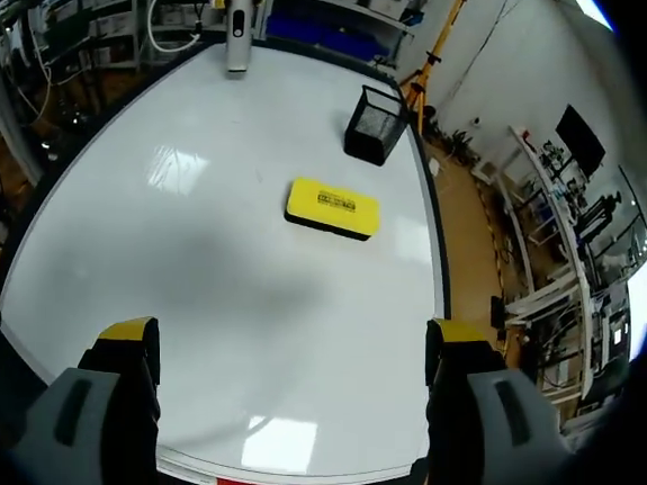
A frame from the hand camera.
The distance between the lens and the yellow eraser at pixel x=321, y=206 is 26.6 cm.
